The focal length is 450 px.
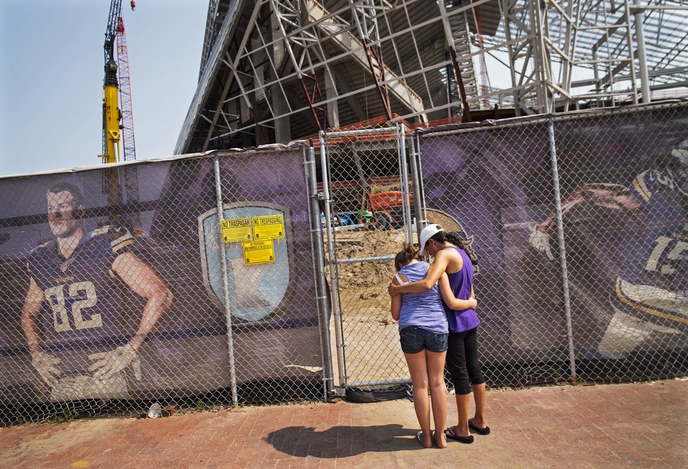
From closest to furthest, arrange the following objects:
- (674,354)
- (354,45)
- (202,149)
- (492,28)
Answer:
(674,354), (354,45), (492,28), (202,149)

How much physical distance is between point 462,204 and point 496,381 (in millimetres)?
1724

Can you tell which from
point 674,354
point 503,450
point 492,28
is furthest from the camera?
point 492,28

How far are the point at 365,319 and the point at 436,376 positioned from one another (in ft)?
15.6

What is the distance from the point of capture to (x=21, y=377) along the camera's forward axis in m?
4.48

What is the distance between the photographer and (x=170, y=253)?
14.6 ft

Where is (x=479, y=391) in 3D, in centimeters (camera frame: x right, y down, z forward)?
(103, 119, 346)

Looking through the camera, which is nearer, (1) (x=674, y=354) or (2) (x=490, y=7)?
(1) (x=674, y=354)

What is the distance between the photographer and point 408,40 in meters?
22.6

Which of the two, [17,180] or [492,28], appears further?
[492,28]

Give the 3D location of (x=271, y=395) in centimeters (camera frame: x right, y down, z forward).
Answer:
(-71, 156, 440)

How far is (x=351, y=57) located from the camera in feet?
64.7

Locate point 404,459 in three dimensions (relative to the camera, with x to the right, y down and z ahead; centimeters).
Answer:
(43, 160, 322)

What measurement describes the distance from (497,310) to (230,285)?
101 inches

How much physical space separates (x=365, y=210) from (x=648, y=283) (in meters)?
8.77

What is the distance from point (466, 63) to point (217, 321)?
22.1 meters

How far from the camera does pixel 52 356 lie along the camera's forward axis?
14.6 ft

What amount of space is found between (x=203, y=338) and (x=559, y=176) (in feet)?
12.3

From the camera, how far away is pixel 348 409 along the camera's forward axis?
413cm

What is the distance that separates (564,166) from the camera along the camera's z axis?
436cm

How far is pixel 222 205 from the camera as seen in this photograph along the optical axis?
441cm

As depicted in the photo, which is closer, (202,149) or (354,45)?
(354,45)

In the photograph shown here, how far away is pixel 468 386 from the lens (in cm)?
338
